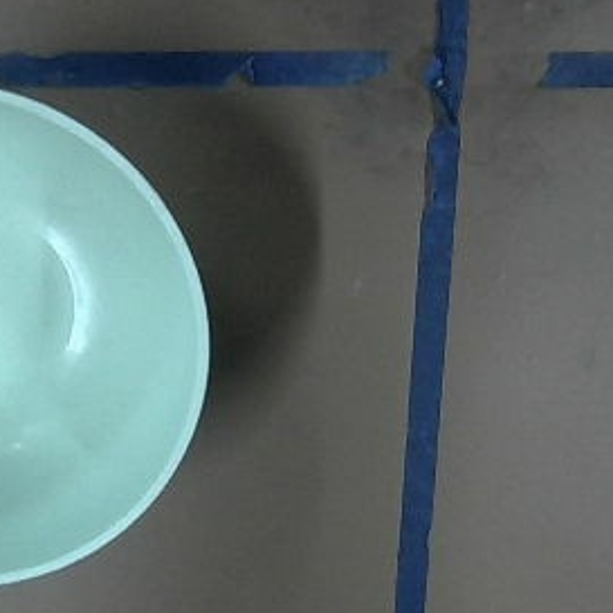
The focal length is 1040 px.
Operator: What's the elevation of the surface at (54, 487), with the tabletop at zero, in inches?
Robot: It's 1.1 inches up.
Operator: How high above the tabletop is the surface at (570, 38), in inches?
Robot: It's 0.0 inches up.
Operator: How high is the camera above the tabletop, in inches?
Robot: The camera is at 12.3 inches.
